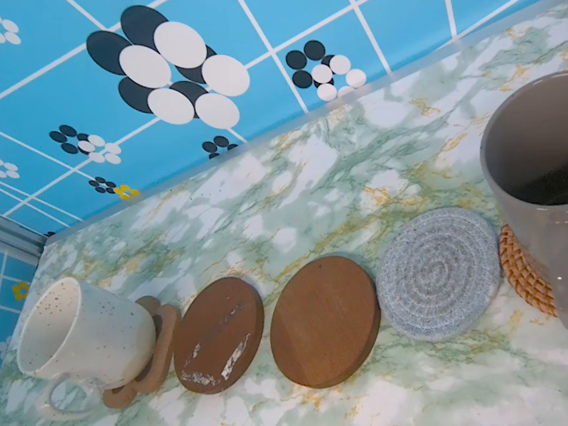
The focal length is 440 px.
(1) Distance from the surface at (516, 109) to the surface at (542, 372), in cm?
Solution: 16.1 cm
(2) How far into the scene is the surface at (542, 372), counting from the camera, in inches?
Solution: 10.1 in
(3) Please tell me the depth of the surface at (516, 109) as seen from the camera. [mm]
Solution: 228 mm
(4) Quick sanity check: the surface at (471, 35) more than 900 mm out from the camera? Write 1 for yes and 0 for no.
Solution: 0
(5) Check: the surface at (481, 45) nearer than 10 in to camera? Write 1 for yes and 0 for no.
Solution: 0
